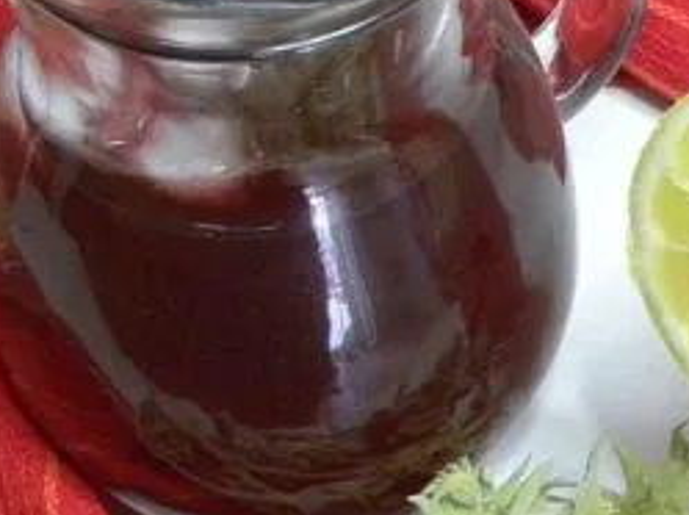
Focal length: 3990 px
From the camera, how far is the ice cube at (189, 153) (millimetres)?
Around 758 millimetres
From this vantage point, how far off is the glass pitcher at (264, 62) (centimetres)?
Around 73.3 centimetres
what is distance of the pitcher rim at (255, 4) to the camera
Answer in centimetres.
Around 70.9 centimetres
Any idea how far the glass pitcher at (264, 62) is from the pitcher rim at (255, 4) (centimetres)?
Around 2.5 centimetres
